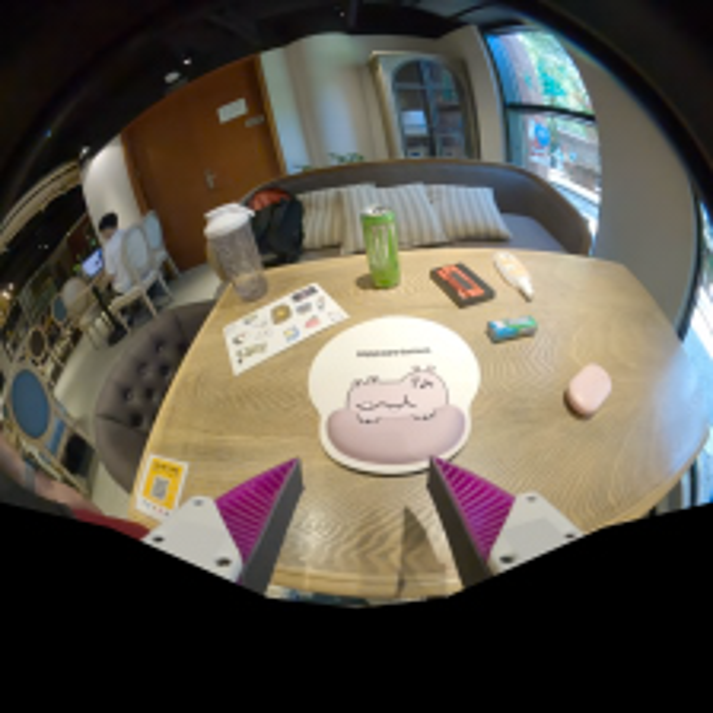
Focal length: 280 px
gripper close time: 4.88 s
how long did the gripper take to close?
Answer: The gripper took 4.88 s to close.
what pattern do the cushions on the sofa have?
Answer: Stripes
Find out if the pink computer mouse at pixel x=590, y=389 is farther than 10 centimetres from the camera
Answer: yes
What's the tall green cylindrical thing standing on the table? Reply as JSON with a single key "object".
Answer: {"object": "drink can"}
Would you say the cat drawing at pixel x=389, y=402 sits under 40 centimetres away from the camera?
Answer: yes
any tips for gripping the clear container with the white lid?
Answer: Grip the body, keep it upright
